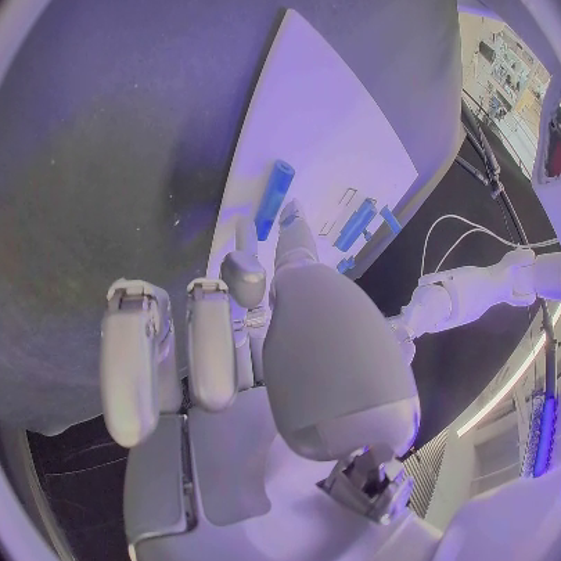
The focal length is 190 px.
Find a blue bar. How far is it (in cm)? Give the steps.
Position in the image: (366, 212)
Edges: (338, 248), (373, 202)
Apparent size = √((373 − 338)² + (248 − 202)²) = 58 px
Real size ≈ 6.3 cm
Depth = focal length × real size / apparent size = 190 × 6.3 / 58 = 20.6 cm
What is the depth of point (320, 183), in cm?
15.8
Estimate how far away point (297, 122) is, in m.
0.102
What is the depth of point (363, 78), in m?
0.098
